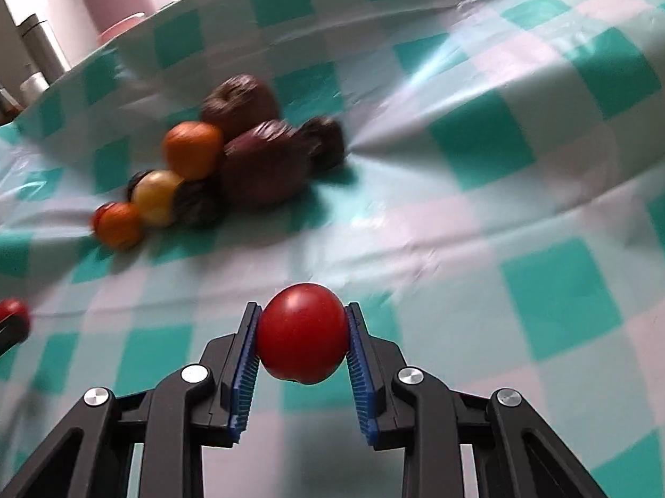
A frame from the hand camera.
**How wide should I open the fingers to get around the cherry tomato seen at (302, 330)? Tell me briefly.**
3.0 cm, roughly.

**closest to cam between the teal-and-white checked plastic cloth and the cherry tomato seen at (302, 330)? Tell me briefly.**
Closer: the cherry tomato

